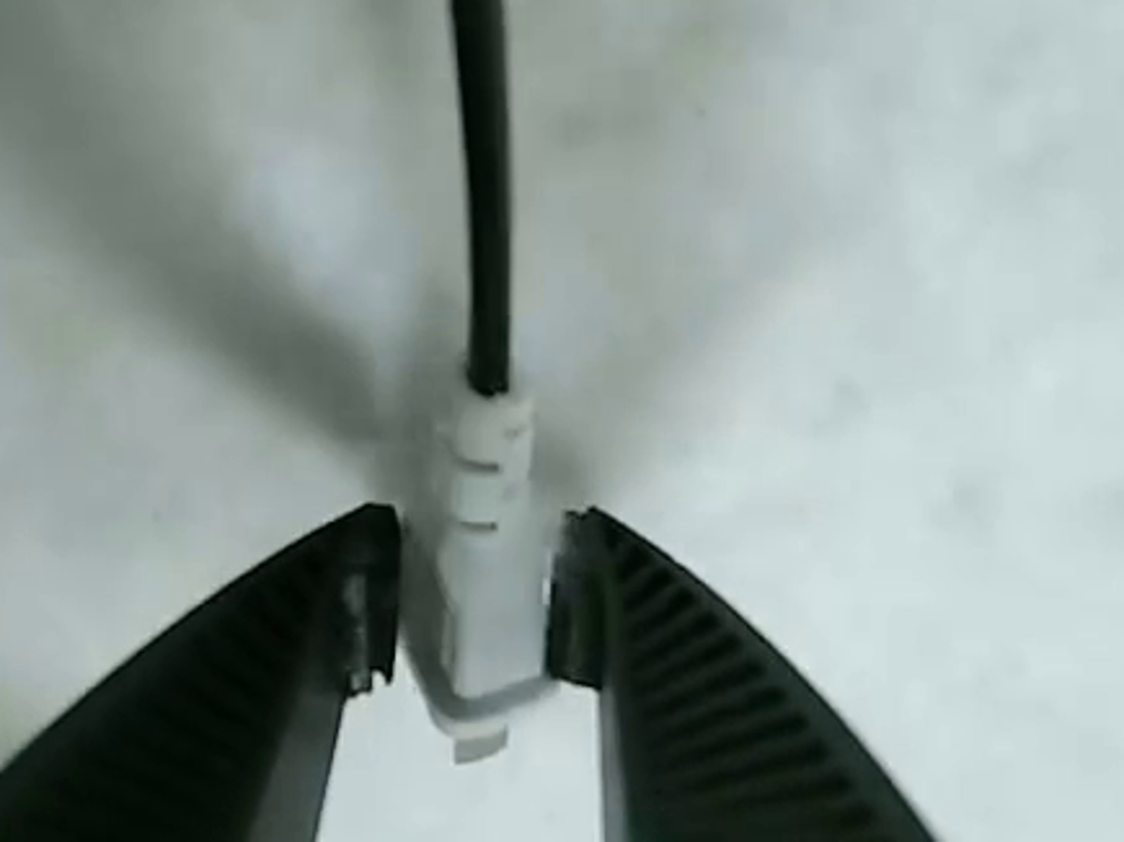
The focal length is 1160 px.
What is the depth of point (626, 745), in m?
0.094
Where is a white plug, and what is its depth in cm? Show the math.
Pixel: (476, 585)
Opposite edges: (411, 571), (548, 569)
Span in pixels = sqrt((548 - 411)^2 + (571 - 569)^2) = 137 px
Actual span: about 1.5 cm
Distance from the camera = focal length * actual span / span in pixels = 1160 * 1.5 / 137 = 12.7 cm
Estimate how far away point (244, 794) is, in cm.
8.9
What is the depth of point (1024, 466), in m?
0.115
